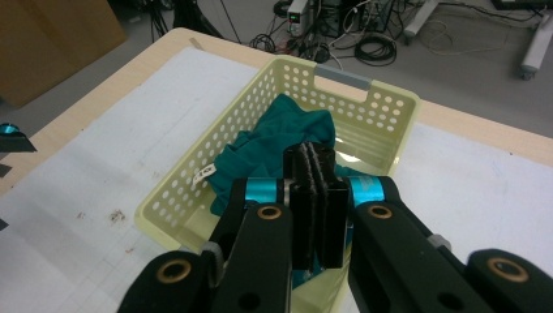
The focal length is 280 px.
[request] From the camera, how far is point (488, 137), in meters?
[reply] 0.422 m.
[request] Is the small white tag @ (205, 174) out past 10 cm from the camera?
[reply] Yep
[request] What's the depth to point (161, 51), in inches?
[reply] Maybe 24.0 in.
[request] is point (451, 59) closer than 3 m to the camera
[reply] Yep
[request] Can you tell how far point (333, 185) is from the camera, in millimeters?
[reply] The camera is 83 mm from point (333, 185).
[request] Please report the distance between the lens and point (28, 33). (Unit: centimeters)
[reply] That's 137.3 cm.
